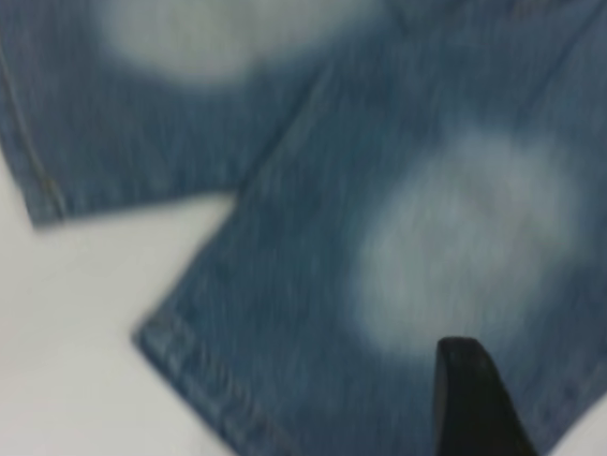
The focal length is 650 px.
From where the picture was taken, the surface at <537, 191> is about 15.0 inches away.
Relative to the camera, the surface at <588, 426> sits at a depth of 13.8 inches.
The camera is separated from the surface at <518, 153> by 15.2 inches.
Seen from the camera, the surface at <339, 62> lies at a depth of 15.9 inches.
The camera is separated from the surface at <88, 236> by 14.5 inches.
The surface at <279, 369> has a depth from the camera of 13.7 inches.
